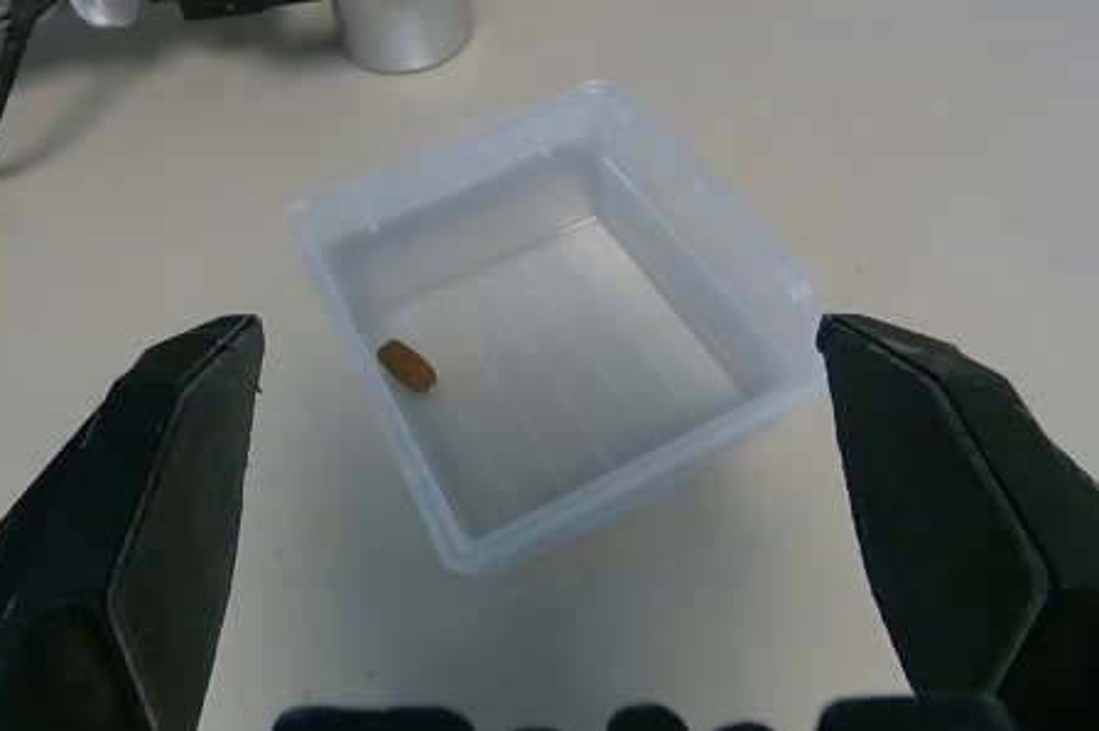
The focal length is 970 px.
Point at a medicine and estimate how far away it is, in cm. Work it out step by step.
Position in the image: (408, 364)
Edges: (384, 346), (430, 386)
Span in pixels = sqrt((430 - 384)**2 + (386 - 346)**2) = 61 px
True span ~ 2.0 cm
Distance = focal length * true span / span in pixels = 970 * 2.0 / 61 = 31.8 cm
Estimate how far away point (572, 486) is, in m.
0.27
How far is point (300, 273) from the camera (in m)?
0.34
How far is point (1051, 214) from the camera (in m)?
0.31
